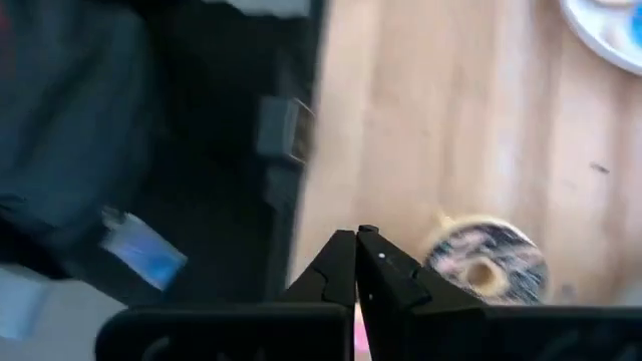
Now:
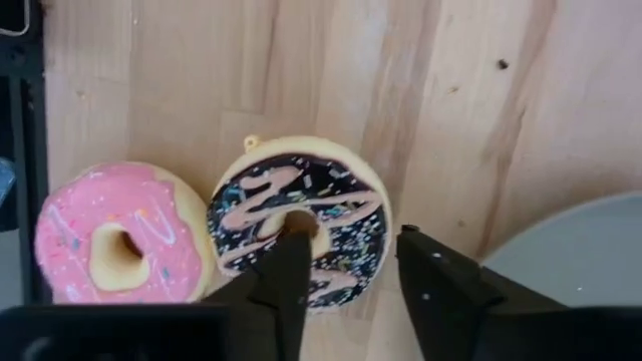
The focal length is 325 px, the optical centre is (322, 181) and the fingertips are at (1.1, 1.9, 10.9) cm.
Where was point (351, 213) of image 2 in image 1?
[524, 262]
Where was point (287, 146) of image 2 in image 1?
[472, 219]
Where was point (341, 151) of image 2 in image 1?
[505, 223]
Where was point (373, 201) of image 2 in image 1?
[537, 254]
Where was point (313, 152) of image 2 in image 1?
[490, 223]
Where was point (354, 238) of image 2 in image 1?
[528, 279]
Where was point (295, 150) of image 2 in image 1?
[479, 222]
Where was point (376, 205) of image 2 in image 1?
[540, 257]
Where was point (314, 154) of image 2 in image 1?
[492, 224]
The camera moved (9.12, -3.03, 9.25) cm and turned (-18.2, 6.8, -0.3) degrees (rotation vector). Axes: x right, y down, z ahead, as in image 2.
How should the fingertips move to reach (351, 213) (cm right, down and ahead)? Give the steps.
In image 1: (524, 262)
Lens distortion: small
With the camera's turn undone = (524, 262) rotated by (18.2, -6.8, 0.3) degrees = (469, 156)
Shift in x = 469 - 351 = 118 px
Pixels from centre = 469 - 322 = 147 px
Depth = (focal length * move right - pixels from centre * move ahead) / shift = (325 * 9.12 - 147 * 9.25) / 118 = (2964 - 1359.75) / 118 = 1604.25 / 118 = 13.6 cm
Right of the camera = (x - centre x) * depth / focal length = (351 - 322) * 13.6 / 325 = 1.2 cm
Down from the camera = (y - centre y) * depth / focal length = (213 - 181) * 13.6 / 325 = 1.3 cm
Offset = (right, down, depth) - fingertips = (1.2, 1.3, 13.6) - (1.1, 1.9, 10.9) = (0.1, -0.6, 2.7) cm
Between the fingers? no
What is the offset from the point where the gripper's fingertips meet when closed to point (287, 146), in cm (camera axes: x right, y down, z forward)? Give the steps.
In image 1: (472, 219)
Lens distortion: small
With the camera's turn undone = (472, 219) rotated by (18.2, -6.8, 0.3) degrees = (429, 116)
Shift in x = 429 - 287 = 142 px
Pixels from centre = 429 - 322 = 107 px
Depth = (focal length * move right - pixels from centre * move ahead) / shift = (325 * 9.12 - 107 * 9.25) / 142 = (2964 - 989.75) / 142 = 1974.25 / 142 = 13.9 cm
Right of the camera = (x - centre x) * depth / focal length = (287 - 322) * 13.9 / 325 = -1.5 cm
Down from the camera = (y - centre y) * depth / focal length = (146 - 181) * 13.9 / 325 = -1.5 cm
Offset = (right, down, depth) - fingertips = (-1.5, -1.5, 13.9) - (1.1, 1.9, 10.9) = (-2.6, -3.4, 3.0) cm
Between the fingers? no
